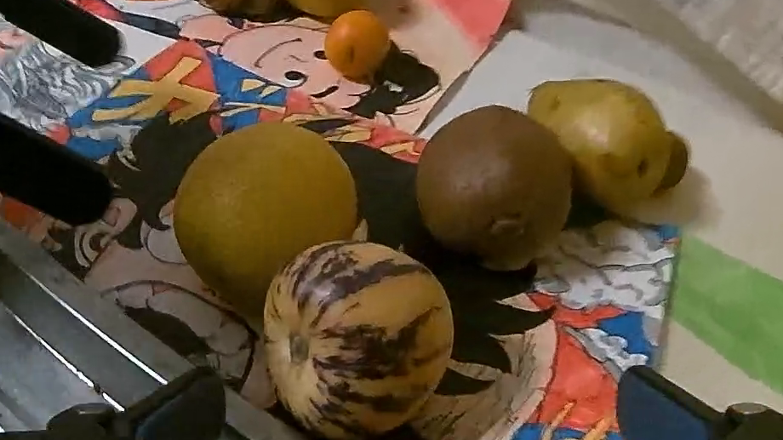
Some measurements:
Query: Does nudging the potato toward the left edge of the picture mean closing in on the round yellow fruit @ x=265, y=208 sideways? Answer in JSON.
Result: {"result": "yes"}
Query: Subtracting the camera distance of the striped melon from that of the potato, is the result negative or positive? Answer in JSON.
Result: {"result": "positive"}
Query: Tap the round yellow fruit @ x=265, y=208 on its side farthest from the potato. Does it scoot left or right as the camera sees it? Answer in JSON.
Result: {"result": "right"}
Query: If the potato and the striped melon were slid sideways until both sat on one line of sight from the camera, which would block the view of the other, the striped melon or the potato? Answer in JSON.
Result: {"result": "the striped melon"}
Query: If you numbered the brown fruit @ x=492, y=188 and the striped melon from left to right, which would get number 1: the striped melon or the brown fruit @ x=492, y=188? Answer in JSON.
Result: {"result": "the striped melon"}
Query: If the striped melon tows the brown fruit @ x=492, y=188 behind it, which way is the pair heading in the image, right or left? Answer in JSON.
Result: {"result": "left"}
